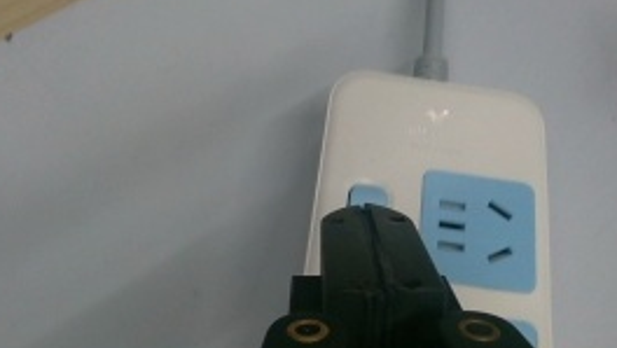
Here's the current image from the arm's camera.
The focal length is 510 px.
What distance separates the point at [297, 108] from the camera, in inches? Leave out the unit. 7.6
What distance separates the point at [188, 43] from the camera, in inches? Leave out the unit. 8.0
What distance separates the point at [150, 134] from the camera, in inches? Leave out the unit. 7.3
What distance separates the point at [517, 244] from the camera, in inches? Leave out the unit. 5.7
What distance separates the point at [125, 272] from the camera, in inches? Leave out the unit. 6.5
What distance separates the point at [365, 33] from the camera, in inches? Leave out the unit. 8.2
